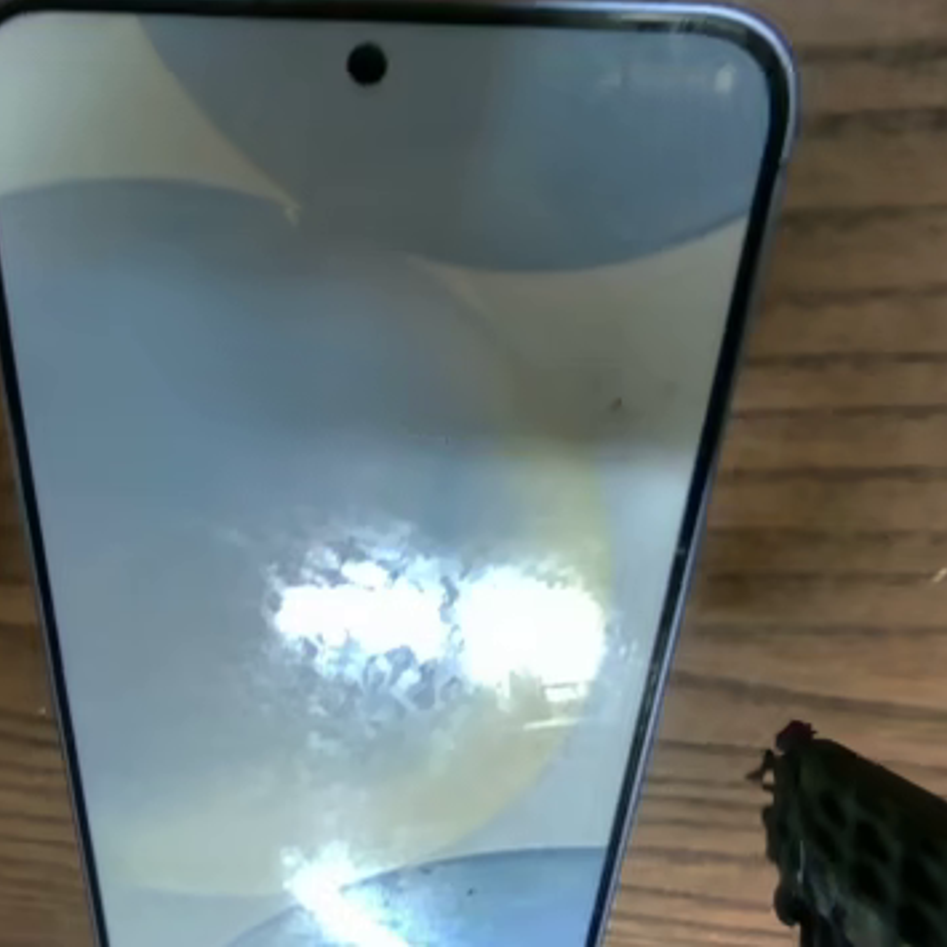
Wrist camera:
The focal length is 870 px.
1. Tell me whether the jaws would still fall short of the phone once pushed 0.03m along their axis.
No
2. need to line up on the phone, how much each way
Right by 0.001m; up by 0.031m
